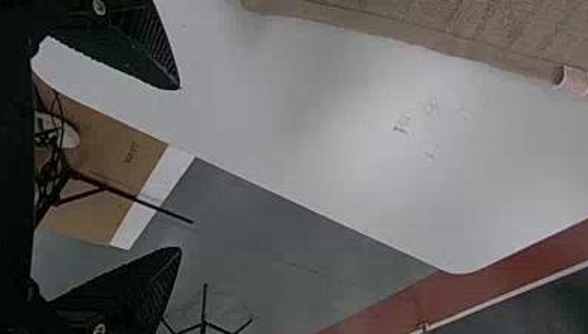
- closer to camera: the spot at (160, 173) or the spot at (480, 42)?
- the spot at (480, 42)
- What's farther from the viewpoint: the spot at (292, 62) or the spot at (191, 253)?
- the spot at (191, 253)
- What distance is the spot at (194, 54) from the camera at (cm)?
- 25 centimetres
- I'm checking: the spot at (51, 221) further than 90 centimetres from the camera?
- yes
